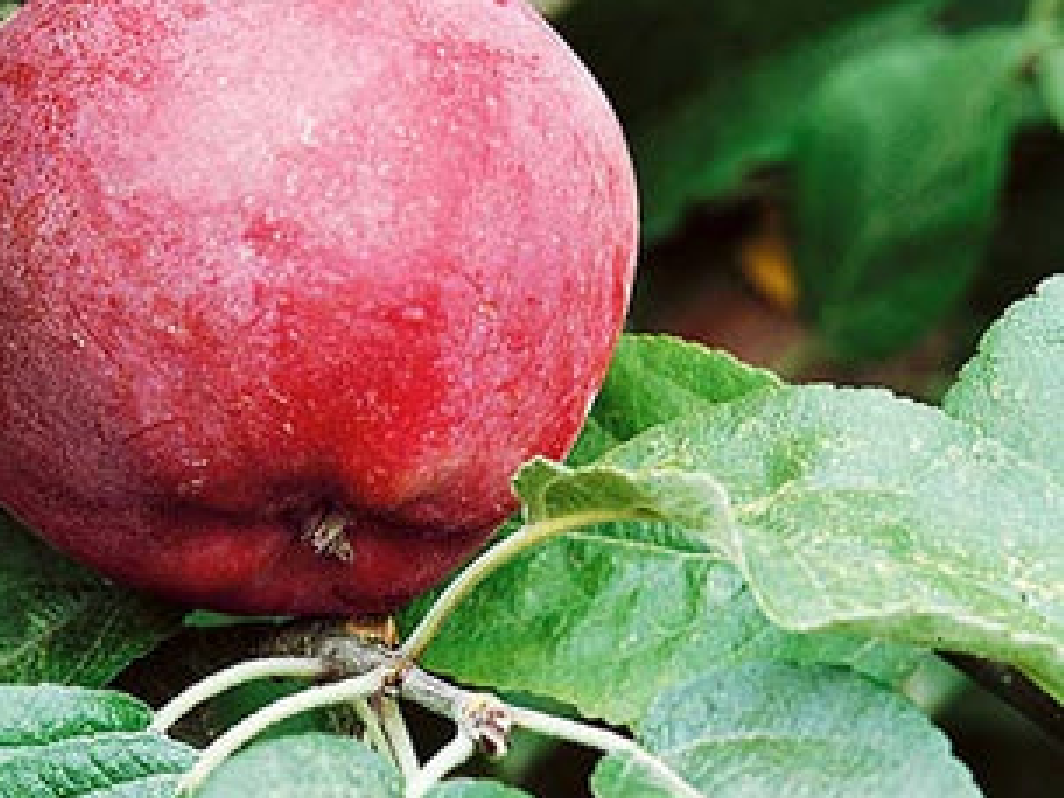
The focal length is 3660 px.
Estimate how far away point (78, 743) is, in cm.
35.2
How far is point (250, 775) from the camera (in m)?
0.328
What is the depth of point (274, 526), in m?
0.376
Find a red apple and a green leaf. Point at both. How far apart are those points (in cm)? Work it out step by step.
Red apple: at (267, 257), depth: about 35.7 cm
Green leaf: at (624, 624), depth: about 38.6 cm
Difference in the image plane: about 5.4 cm
Depth difference = 38.6 - 35.7 = 2.9 cm
Distance = sqrt(difference in the image plane^2 + depth difference^2) = sqrt(5.4^2 + 2.9^2) = 6.1 cm
